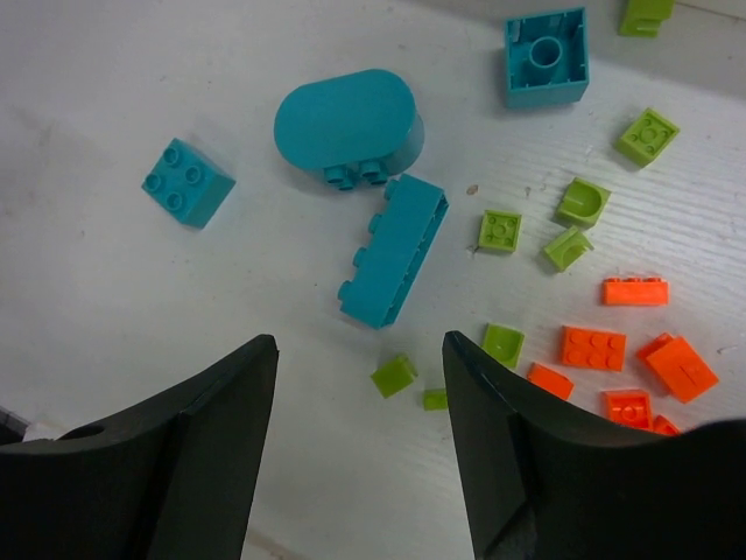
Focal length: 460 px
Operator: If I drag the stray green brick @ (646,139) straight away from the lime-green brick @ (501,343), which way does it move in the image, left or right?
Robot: right
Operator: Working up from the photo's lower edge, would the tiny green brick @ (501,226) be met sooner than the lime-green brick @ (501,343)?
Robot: no
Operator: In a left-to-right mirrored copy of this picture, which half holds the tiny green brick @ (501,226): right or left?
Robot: left
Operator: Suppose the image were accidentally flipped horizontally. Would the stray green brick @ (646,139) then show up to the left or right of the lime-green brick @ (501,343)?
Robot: left
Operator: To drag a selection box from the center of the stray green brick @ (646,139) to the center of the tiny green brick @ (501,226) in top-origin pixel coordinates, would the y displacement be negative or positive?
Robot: positive
